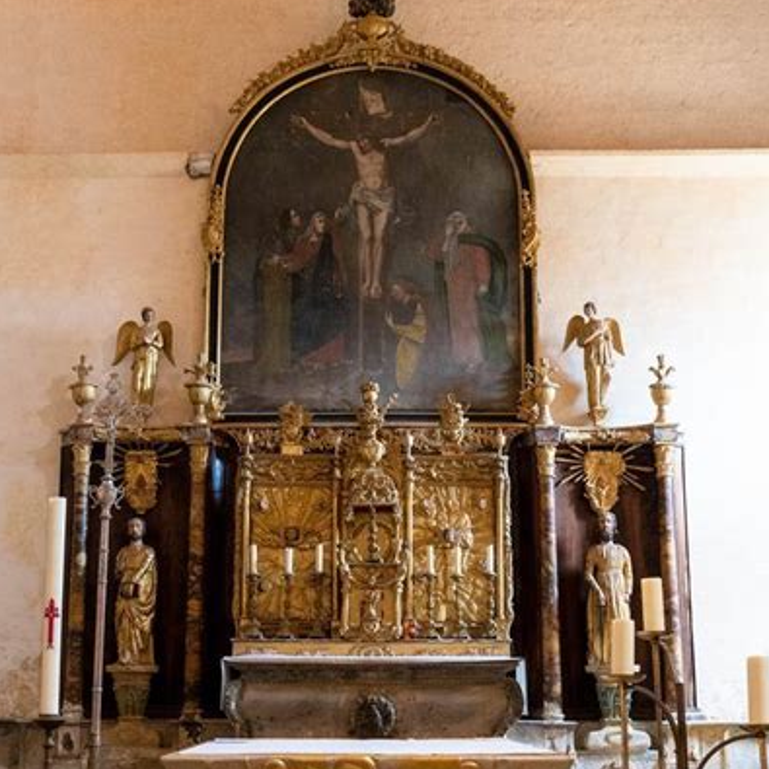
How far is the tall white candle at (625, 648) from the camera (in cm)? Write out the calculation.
Edges: (623, 618), (623, 679)
True span: about 23.3 cm
Span in the image = 679 - 618 = 61 px
Focal length: about 1170 px
Depth = focal length * true span / span in the image = 1170 * 23.3 / 61 = 446.9 cm
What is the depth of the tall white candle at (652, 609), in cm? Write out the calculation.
Edges: (651, 577), (654, 635)
True span: about 22.4 cm
Span in the image = sqrt((654 - 651)^2 + (635 - 577)^2) = 58 px
Depth = focal length * true span / span in the image = 1170 * 22.4 / 58 = 451.9 cm
